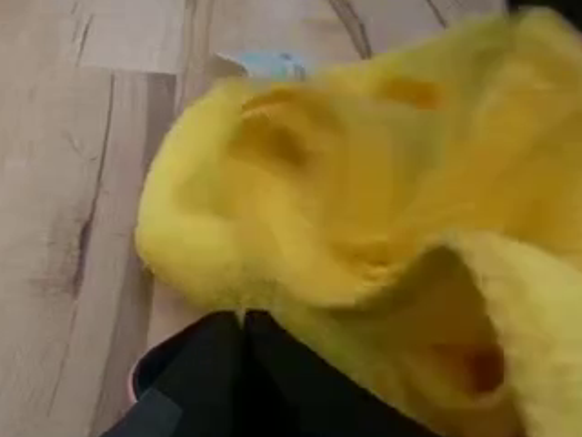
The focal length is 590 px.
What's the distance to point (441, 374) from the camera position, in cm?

11 cm.

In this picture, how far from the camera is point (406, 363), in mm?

109 mm.

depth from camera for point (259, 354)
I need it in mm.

87 mm.

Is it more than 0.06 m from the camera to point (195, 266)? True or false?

True.

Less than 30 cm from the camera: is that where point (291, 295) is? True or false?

True.

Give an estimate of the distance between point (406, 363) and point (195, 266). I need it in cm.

5 cm.

